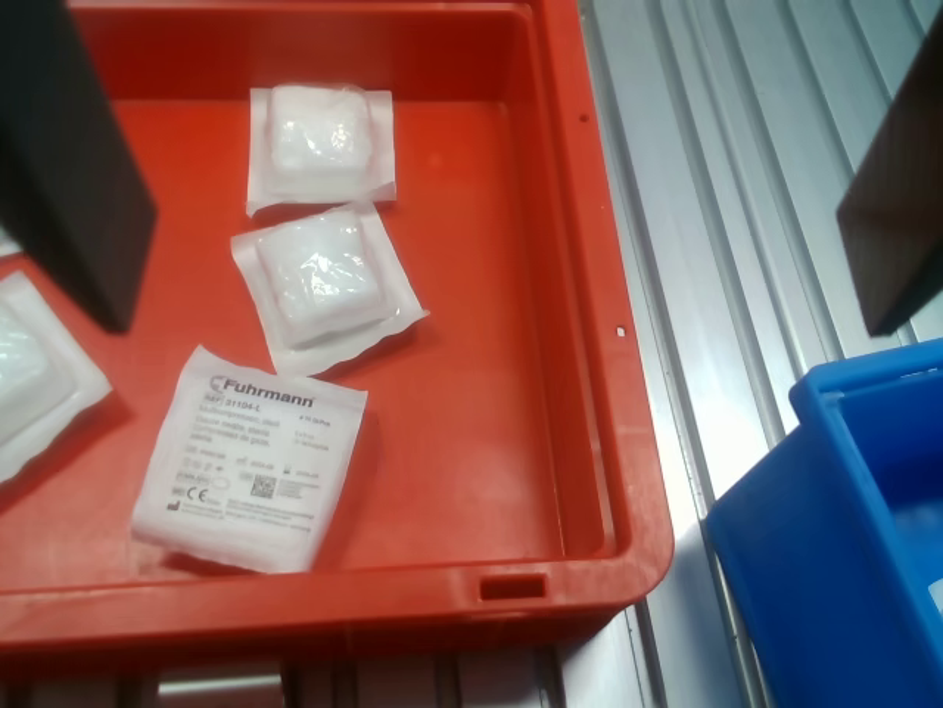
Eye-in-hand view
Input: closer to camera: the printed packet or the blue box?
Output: the blue box
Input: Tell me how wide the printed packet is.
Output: 72 millimeters
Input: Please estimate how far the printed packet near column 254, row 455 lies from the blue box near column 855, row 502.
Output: 214 millimeters
